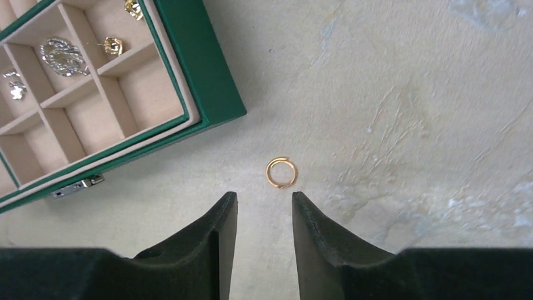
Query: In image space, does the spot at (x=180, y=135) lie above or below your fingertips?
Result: Above.
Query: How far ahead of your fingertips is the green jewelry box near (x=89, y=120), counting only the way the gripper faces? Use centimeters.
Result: 6.1 centimeters.
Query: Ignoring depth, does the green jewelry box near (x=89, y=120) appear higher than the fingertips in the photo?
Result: Yes.
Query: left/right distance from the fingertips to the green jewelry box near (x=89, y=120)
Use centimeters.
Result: 11.4 centimeters to the left.
